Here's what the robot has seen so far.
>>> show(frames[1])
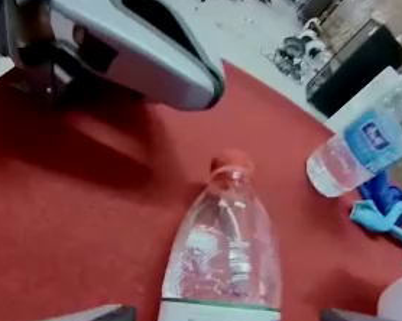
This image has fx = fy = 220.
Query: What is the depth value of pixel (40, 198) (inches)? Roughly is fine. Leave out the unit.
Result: 5
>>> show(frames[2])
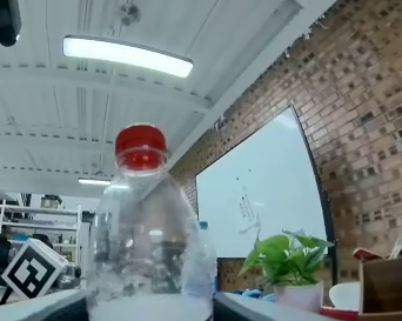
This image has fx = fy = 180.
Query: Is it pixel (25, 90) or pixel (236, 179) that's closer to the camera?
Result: pixel (236, 179)
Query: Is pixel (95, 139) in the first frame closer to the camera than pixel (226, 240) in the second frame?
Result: yep
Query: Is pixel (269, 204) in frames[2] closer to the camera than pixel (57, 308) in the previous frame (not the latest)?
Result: nope
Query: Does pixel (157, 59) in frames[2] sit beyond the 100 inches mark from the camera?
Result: nope
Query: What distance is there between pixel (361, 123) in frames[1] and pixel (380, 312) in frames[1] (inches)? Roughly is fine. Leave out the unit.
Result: 9
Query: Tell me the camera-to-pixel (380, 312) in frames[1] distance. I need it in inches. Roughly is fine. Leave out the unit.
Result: 6
